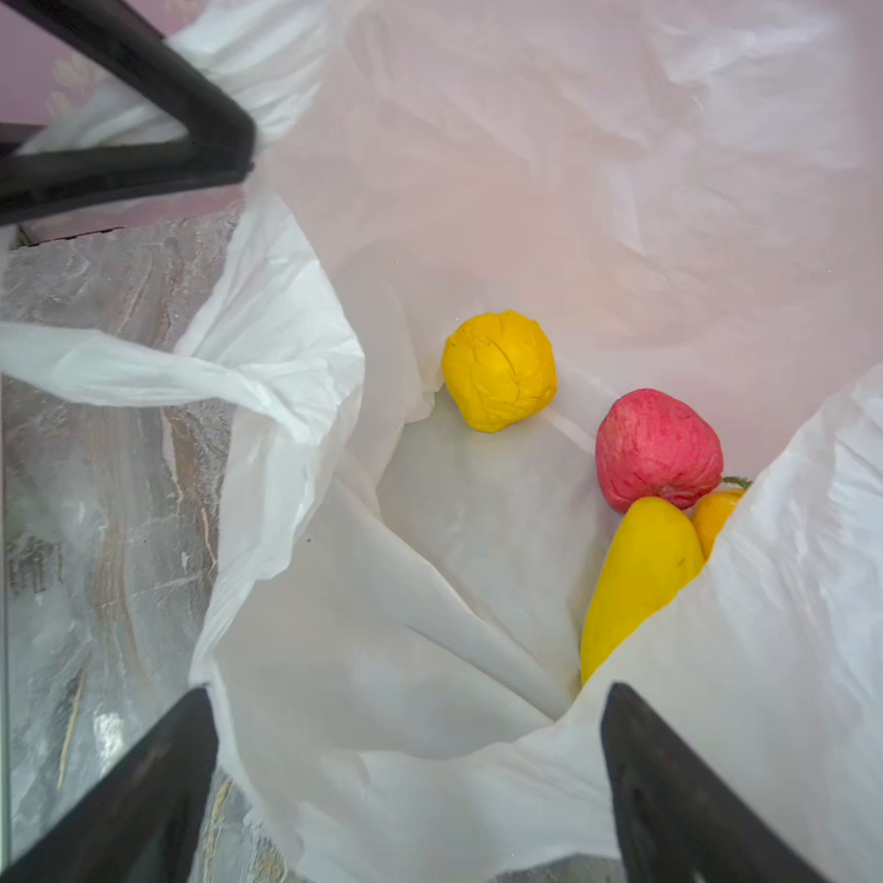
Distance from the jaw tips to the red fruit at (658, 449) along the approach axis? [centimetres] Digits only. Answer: 17.6
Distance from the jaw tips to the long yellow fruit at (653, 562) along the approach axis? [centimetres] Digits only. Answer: 13.5
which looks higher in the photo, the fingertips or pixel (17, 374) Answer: Pixel (17, 374)
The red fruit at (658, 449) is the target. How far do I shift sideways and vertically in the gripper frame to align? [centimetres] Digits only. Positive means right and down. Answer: (+14.2, +4.4)
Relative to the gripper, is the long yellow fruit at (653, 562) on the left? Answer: No
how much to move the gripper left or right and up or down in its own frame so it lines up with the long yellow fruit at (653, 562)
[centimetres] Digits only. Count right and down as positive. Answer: (+12.9, +8.3)
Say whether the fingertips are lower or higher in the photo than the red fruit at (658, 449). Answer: Lower
